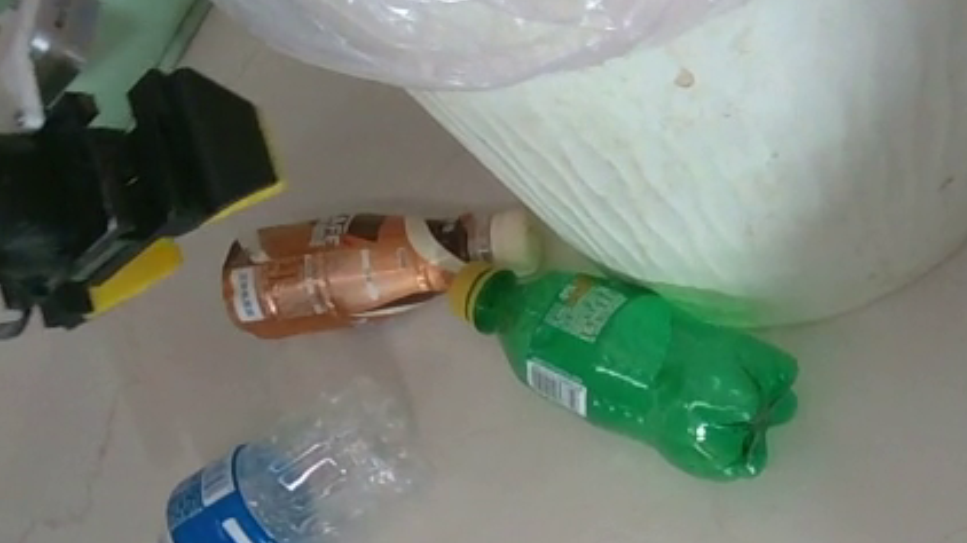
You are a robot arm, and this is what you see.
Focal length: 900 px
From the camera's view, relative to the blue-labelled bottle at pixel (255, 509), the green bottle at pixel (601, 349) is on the right.
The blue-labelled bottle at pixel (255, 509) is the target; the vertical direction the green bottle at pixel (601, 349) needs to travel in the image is down.
